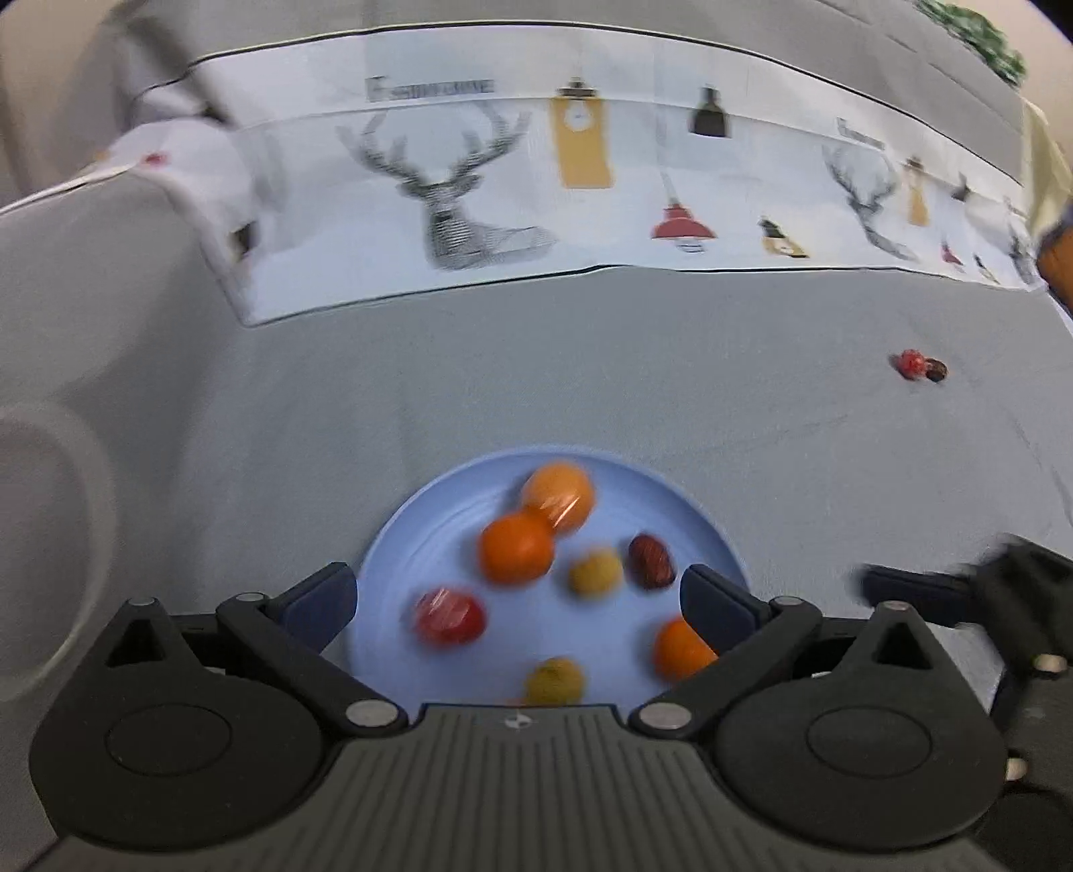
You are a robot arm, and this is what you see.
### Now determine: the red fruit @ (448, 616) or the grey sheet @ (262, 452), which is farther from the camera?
That would be the grey sheet.

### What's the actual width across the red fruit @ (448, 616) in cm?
Something like 3.3 cm.

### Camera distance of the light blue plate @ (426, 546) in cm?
It's 24.5 cm away.

